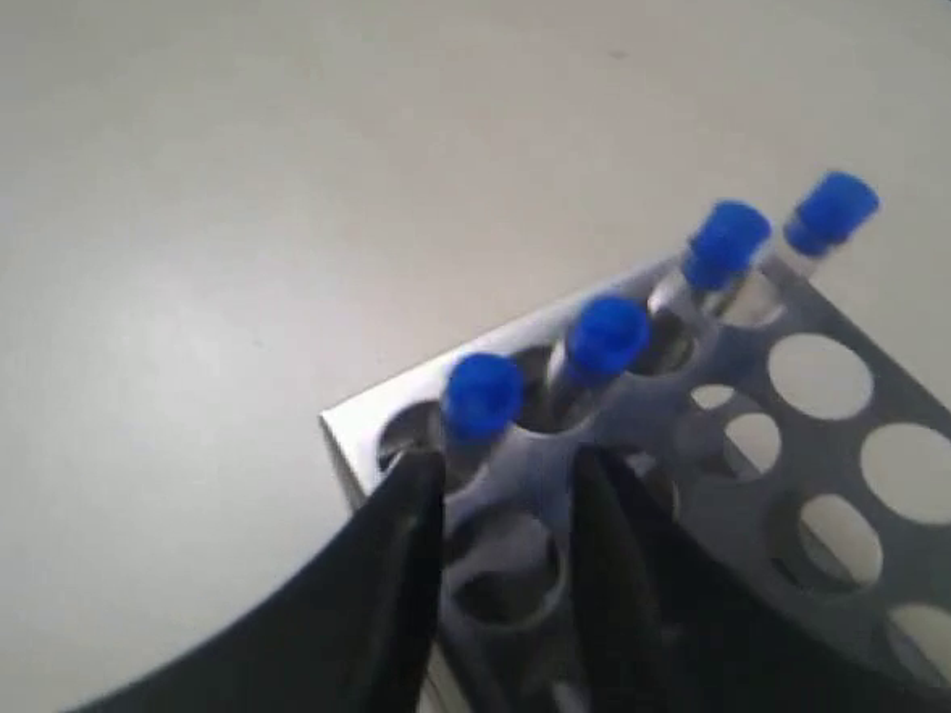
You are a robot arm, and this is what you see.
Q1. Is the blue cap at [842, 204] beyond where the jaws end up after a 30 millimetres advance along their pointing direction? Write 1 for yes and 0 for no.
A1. 1

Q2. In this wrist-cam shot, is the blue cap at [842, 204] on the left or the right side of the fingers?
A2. right

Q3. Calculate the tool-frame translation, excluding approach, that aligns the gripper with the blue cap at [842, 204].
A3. right by 65 millimetres; up by 34 millimetres

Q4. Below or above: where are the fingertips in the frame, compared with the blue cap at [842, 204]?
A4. below

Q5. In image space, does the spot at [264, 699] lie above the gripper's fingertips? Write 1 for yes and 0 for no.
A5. 0

